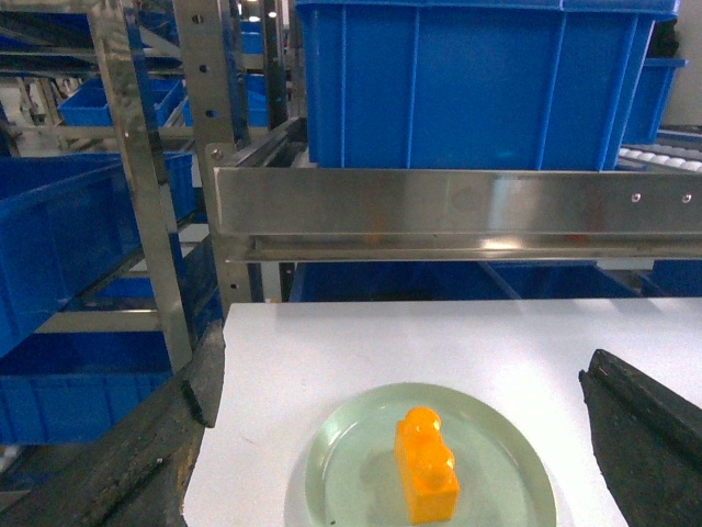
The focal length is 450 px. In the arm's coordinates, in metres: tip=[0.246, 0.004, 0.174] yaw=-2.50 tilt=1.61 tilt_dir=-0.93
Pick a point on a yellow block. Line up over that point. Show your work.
Yellow block: pixel (427, 467)
Where the gripper would land: below the picture
Gap right in the picture ≈ 0.038 m
Gap up in the picture ≈ 0.124 m
Picture right, in the arm's axes = (cos(yaw), sin(yaw)) = (cos(-2.50), sin(-2.50)) = (-0.801, -0.598)
Picture up, in the arm's axes = (-sin(yaw), cos(yaw)) = (0.598, -0.801)
Move = gap right × picture right + gap up × picture up = 0.038 × (-0.801, -0.598) + 0.124 × (0.598, -0.801) = (0.044, -0.122) m
Target = tip + move = (0.246, 0.004) + (0.044, -0.122) = (0.290, -0.118) m
Length of the move = √(0.044² + (-0.122)²) = 0.130 m
Lined up before the move (within 0.02 m)? 0.130 ≥ 0.02, so no
